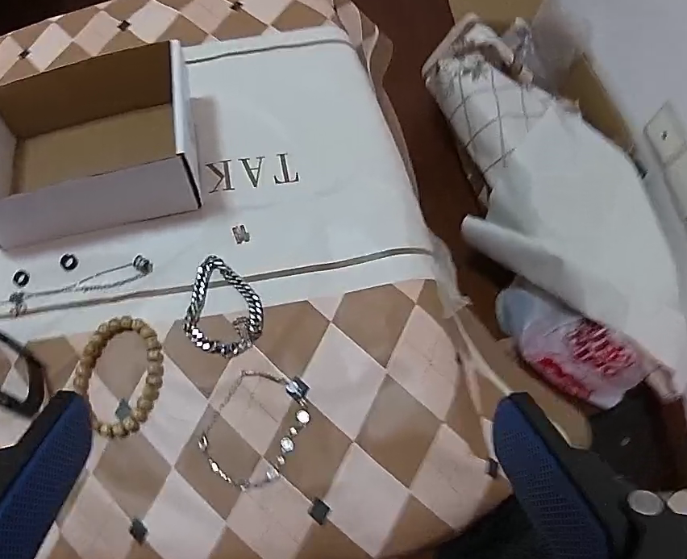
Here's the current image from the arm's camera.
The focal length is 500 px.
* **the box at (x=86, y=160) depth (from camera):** 14.9 in
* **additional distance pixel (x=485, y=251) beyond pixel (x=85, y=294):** 16.3 in
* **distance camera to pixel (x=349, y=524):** 11.8 in
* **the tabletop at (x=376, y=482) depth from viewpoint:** 12.3 in
